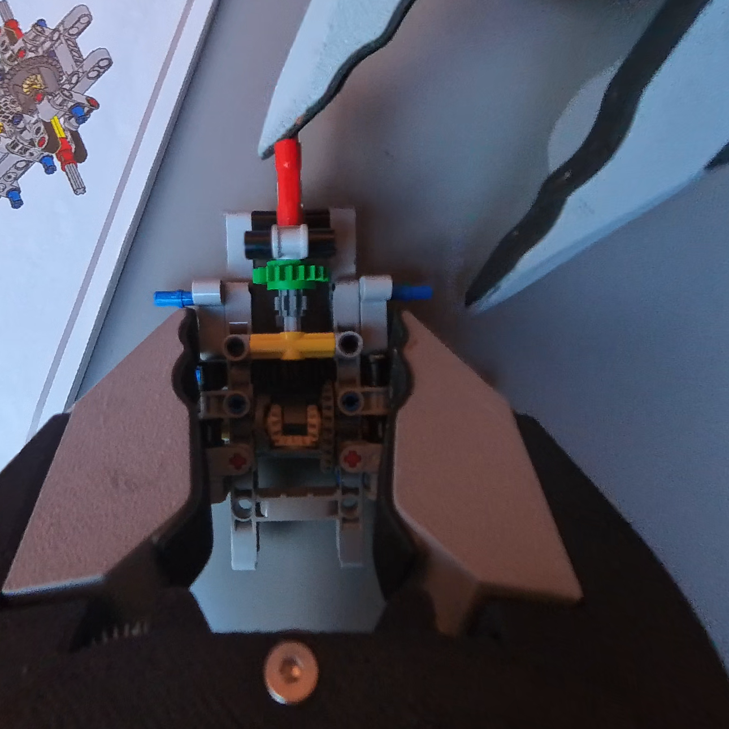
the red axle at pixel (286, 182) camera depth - 12 centimeters
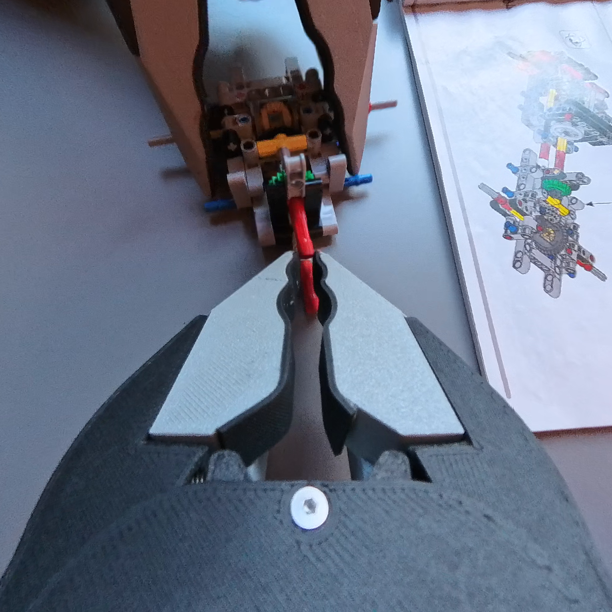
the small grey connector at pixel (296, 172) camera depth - 13 centimeters
